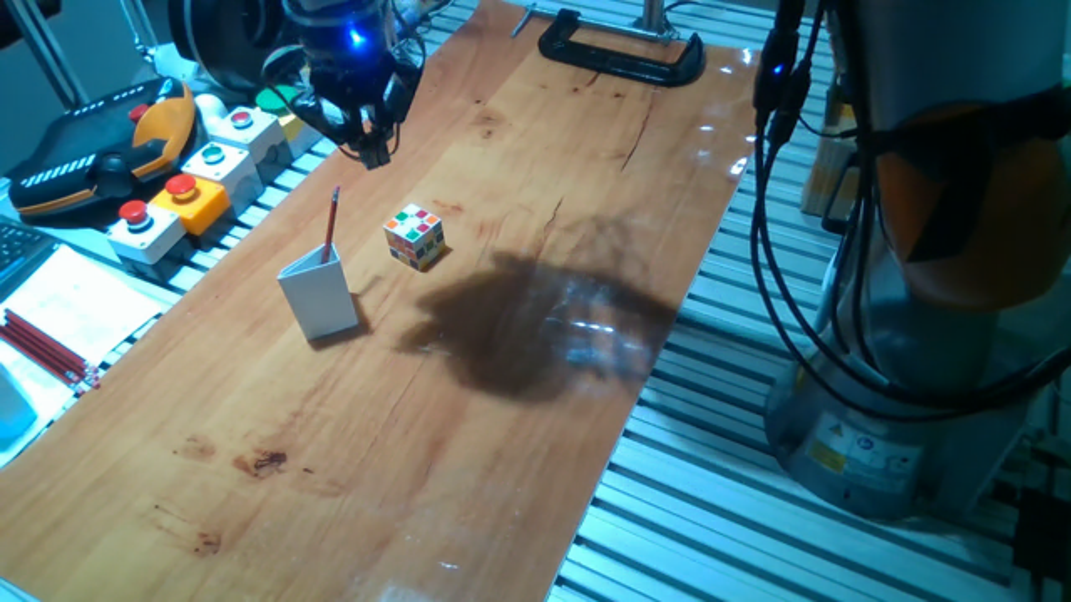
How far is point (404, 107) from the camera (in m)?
0.786
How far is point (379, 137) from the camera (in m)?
0.797
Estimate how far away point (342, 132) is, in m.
0.772
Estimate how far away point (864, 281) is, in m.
0.690
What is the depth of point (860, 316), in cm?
68.4
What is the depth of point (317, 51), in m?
0.694
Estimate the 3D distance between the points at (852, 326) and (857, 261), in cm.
6.1
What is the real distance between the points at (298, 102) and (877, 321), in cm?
57.2
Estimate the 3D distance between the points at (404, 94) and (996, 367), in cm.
60.2
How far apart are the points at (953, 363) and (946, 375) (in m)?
0.011
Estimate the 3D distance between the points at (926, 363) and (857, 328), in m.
0.062
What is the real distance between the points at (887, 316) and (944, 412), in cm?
9.5
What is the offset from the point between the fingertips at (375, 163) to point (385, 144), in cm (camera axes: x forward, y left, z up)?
-1.7, -1.4, 1.6
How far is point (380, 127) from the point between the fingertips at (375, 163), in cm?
5.1
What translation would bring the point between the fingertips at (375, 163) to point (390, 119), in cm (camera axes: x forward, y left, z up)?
-3.4, -2.3, 3.9
